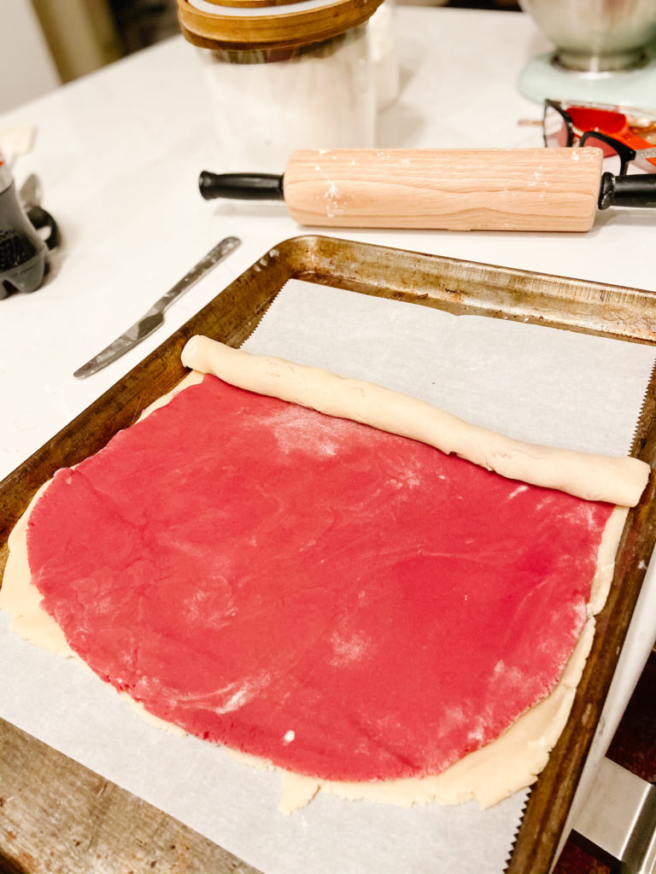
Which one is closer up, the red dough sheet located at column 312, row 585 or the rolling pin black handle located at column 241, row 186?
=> The red dough sheet
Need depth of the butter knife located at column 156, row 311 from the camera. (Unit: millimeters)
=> Approximately 648 millimeters
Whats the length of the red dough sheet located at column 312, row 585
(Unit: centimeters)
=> Approximately 30.8 centimeters
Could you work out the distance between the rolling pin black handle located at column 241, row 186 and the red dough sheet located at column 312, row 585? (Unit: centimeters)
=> Approximately 35.2 centimeters
